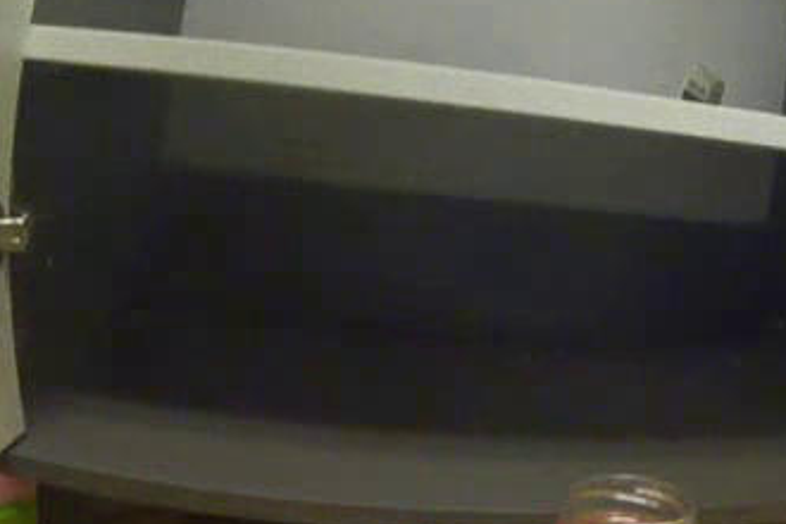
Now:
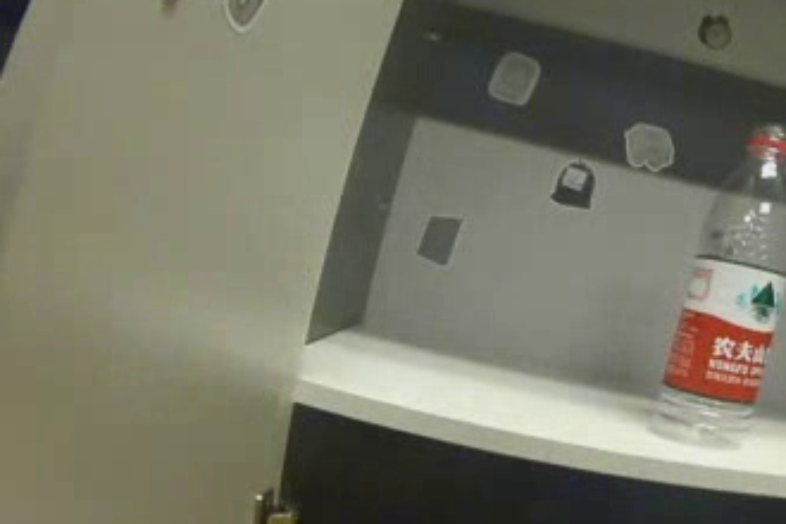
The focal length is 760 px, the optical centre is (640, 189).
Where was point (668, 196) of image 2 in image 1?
out of view
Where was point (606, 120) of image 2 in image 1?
out of view
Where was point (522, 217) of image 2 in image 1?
out of view
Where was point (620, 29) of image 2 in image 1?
out of view
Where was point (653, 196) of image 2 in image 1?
out of view
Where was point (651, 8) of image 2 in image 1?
out of view
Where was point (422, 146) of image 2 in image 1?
out of view
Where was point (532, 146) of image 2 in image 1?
out of view
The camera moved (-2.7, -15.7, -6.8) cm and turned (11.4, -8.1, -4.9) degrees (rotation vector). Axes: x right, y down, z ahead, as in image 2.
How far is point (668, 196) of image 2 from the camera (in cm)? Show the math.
Match in image 1: out of view, so can't triangulate
Depth ≈ 67.5 cm
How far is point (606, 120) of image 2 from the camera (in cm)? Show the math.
Match in image 1: out of view, so can't triangulate
Depth ≈ 67.0 cm
